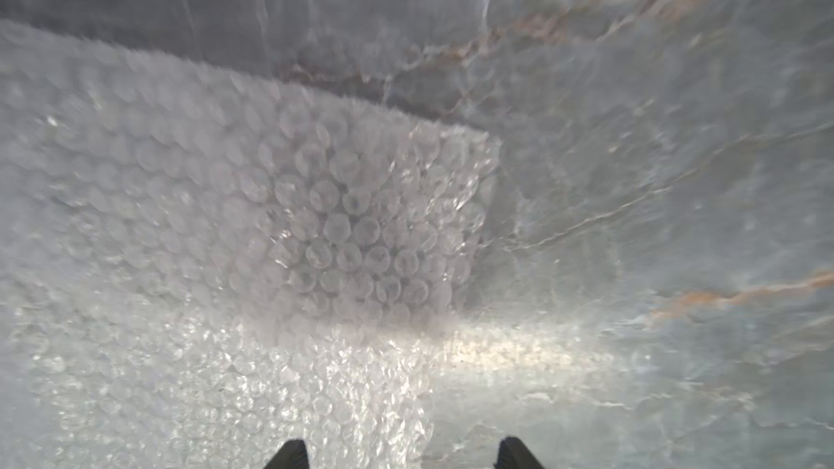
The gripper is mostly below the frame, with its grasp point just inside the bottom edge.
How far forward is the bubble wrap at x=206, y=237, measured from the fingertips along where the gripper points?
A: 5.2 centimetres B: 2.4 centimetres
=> A: 5.2 centimetres
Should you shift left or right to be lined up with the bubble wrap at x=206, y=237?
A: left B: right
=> A: left
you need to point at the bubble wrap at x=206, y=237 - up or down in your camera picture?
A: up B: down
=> A: up
